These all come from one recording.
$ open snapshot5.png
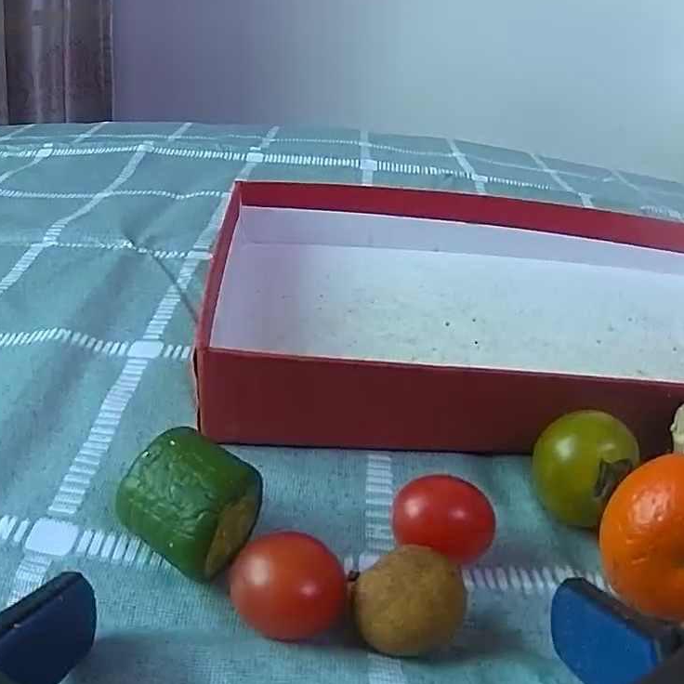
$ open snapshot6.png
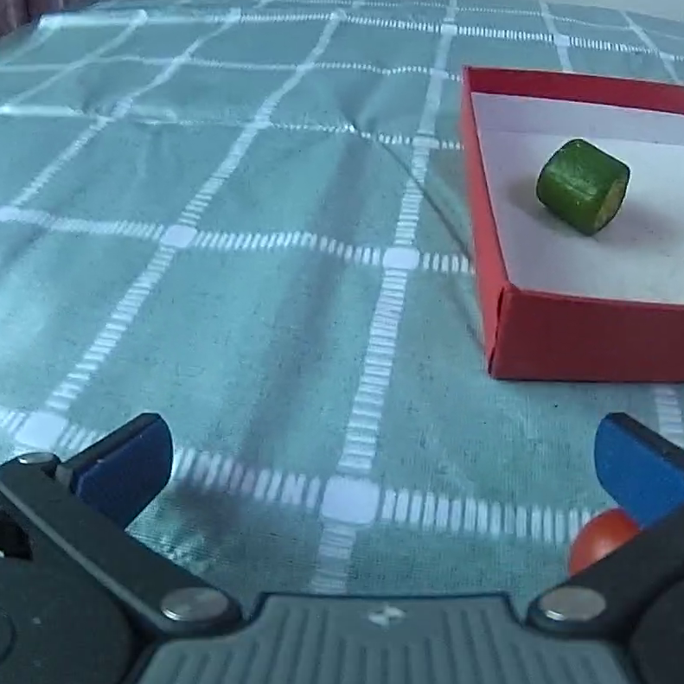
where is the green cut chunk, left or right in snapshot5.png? left
